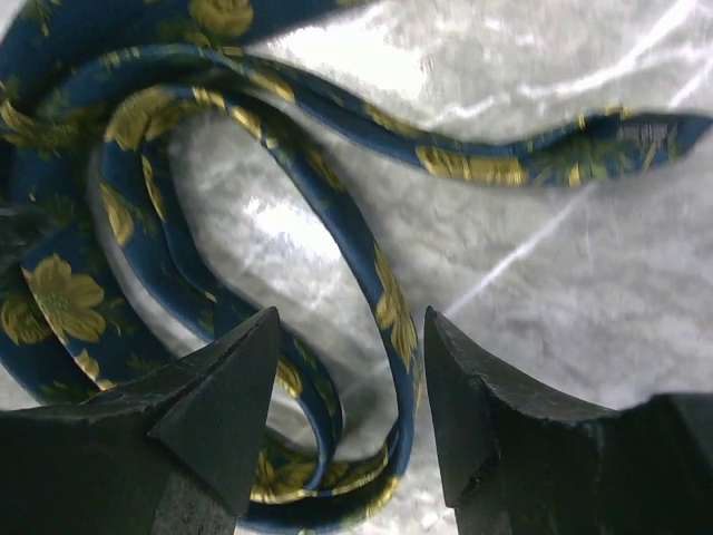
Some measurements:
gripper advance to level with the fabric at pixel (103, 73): 5.9 centimeters
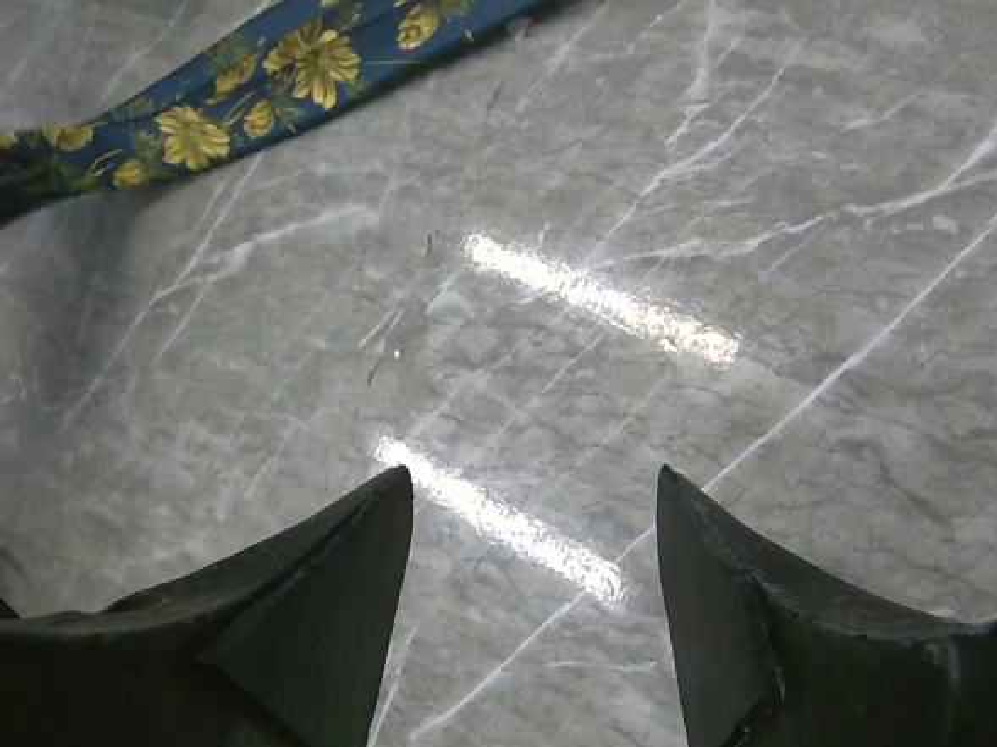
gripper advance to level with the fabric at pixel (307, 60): 27.0 centimeters
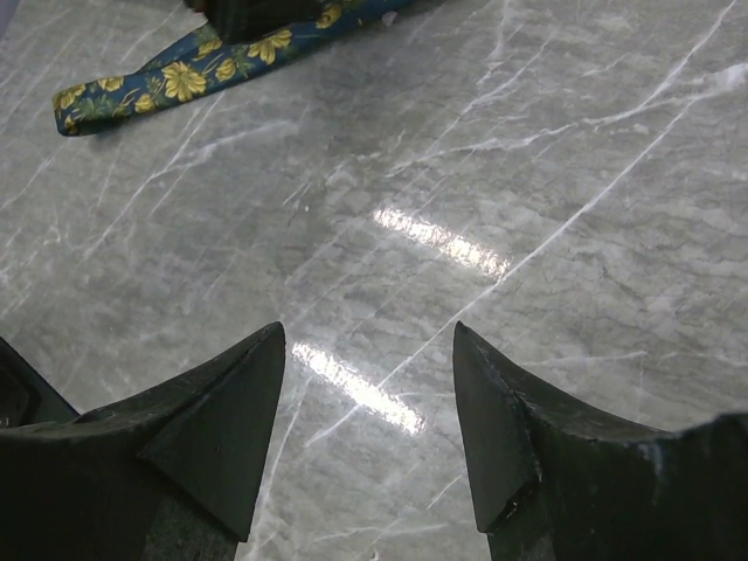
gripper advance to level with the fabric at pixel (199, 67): 32.0 centimeters
